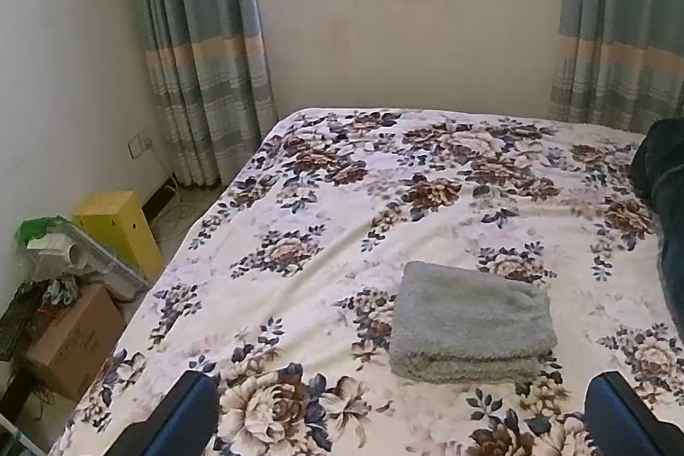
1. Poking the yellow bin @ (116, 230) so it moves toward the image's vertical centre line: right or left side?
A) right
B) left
B
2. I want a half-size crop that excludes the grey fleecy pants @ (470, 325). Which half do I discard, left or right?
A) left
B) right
B
